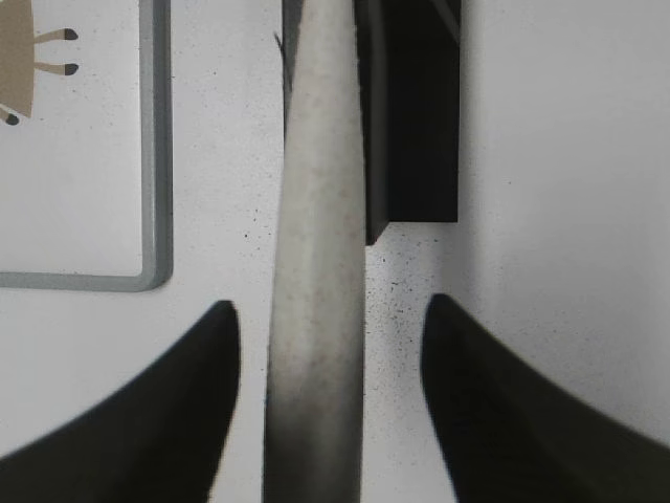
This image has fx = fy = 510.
> From where this photo was taken, how far away is the knife handle at pixel [315, 211]?
0.097m
> How much distance lies between pixel [258, 211] and the knife handle at pixel [315, 211], point to point?
0.151m
> What's the distance to pixel [72, 156] from the camera position?
0.248m
> Verify: pixel [613, 228] has smaller depth from the camera than pixel [210, 389]. Answer yes or no.
no
> What is the distance between the camera and pixel [258, 211]?
0.244m
> Which has more distance from the camera: pixel [405, 58] or pixel [571, 409]?
pixel [405, 58]
> Give me the direct distance from pixel [571, 409] to pixel [623, 209].
0.177m
> What depth does the camera see pixel [623, 209] at?
0.223m
